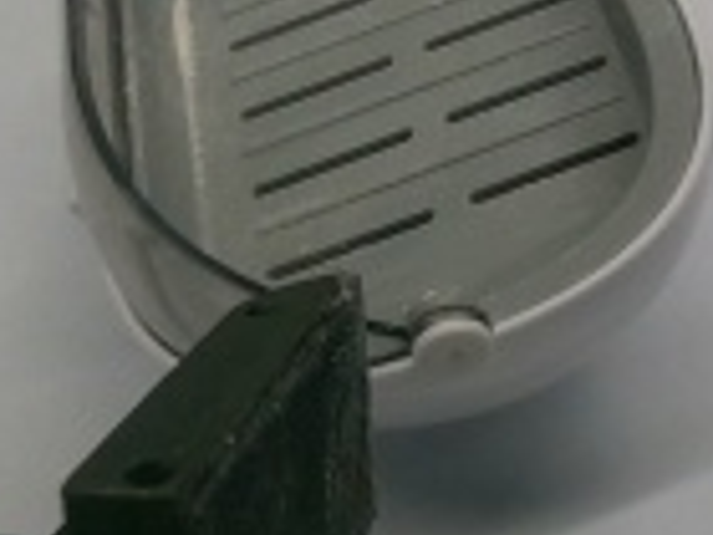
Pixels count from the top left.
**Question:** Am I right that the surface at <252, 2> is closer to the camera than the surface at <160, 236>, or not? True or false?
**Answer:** false

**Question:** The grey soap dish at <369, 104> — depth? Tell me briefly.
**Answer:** 180 millimetres.

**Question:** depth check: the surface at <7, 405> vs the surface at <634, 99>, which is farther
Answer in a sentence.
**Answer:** My answer is the surface at <7, 405>.

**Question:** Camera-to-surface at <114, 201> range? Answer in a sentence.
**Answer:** The surface at <114, 201> sits about 168 millimetres away.

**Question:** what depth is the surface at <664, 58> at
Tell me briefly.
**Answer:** Maybe 147 millimetres.

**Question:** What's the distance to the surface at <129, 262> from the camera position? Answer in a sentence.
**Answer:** The depth is 164 millimetres.

